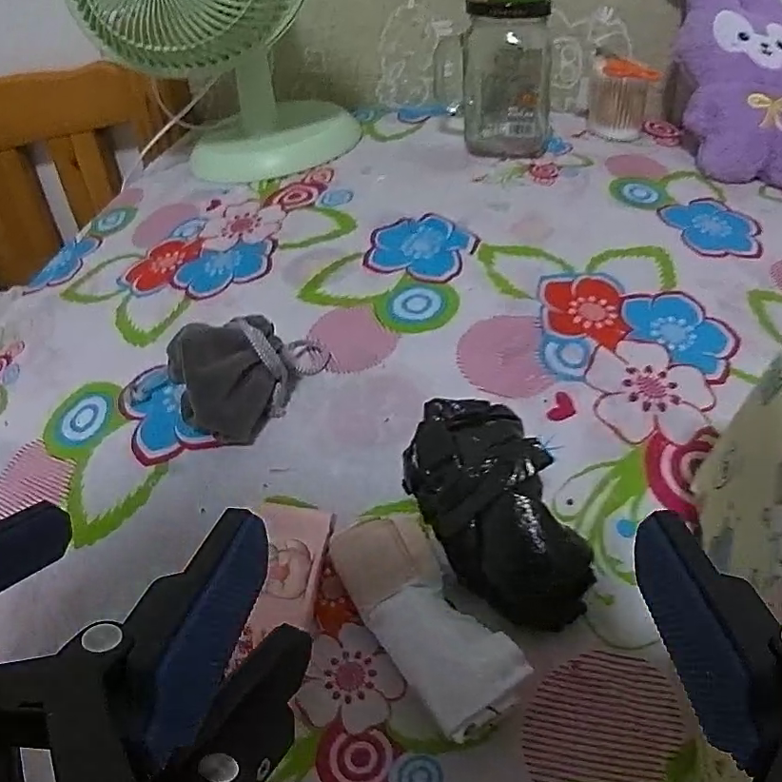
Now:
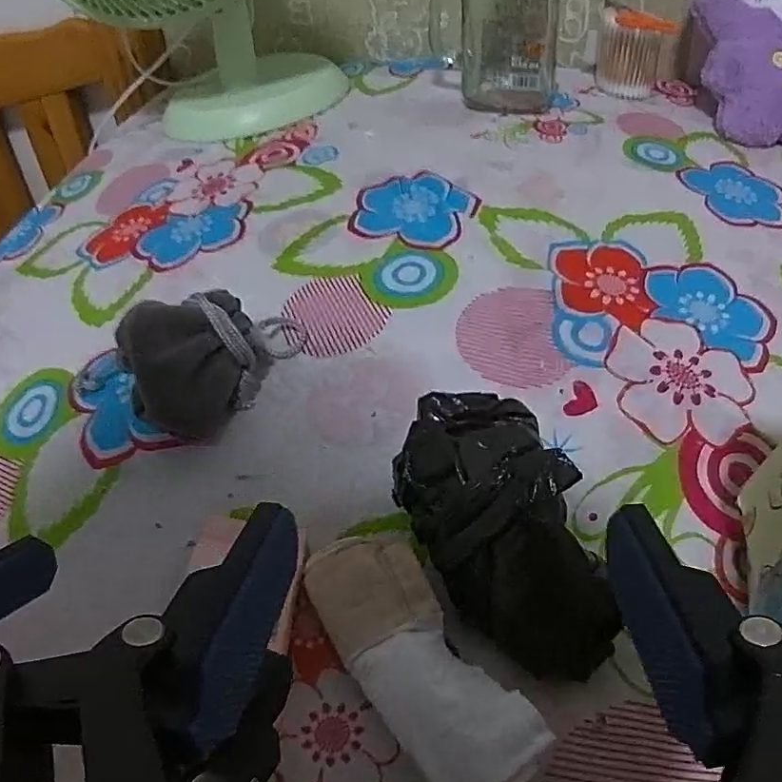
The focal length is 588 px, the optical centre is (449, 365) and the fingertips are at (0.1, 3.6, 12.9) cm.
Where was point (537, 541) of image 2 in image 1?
[518, 514]
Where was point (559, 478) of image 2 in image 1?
[535, 461]
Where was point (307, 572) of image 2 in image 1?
[331, 545]
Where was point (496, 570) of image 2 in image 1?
[485, 538]
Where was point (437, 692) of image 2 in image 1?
[437, 635]
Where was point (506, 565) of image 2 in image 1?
[493, 534]
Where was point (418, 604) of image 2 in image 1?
[422, 565]
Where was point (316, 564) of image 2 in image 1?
[338, 538]
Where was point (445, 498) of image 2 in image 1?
[445, 480]
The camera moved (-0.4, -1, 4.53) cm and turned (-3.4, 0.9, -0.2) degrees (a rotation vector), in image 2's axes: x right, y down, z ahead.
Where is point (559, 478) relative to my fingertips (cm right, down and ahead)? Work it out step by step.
Same point in image 1: (535, 461)
Lens distortion: small
Without the rotation = (535, 461) rotated by (3.4, -0.9, 0.2) degrees = (525, 426)
Disparity in y = 426 - 478 = -52 px
Pixels from centre = 426 - 365 = 61 px
Depth = (focal length * move down - pixels from centre * move ahead) / disparity = (588 * (-1) - 61 * 4.53) / (-52) = (-588 - 276.33) / (-52) = -864.33 / (-52) = 16.6 cm
Right of the camera = (x - centre x) * depth / focal length = (559 - 449) * 16.6 / 588 = 3.1 cm
Down from the camera = (y - centre y) * depth / focal length = (478 - 365) * 16.6 / 588 = 3.2 cm
From the fingertips = (right, down, depth) - fingertips = (3.1, 3.2, 16.6) - (0.1, 3.6, 12.9) = (3.0, -0.4, 3.7) cm
Between the fingers? no
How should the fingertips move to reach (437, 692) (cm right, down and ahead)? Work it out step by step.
Same point in image 1: (437, 635)
Lens distortion: too large to triangulate
Depth by eye ≈ 14.1 cm
Right of the camera ≈ -0.3 cm
Down from the camera ≈ 8.8 cm
From the fingertips = (right, down, depth) - fingertips = (-0.3, 8.8, 14.1) - (0.1, 3.6, 12.9) = (-0.4, 5.2, 1.2) cm
Between the fingers? no
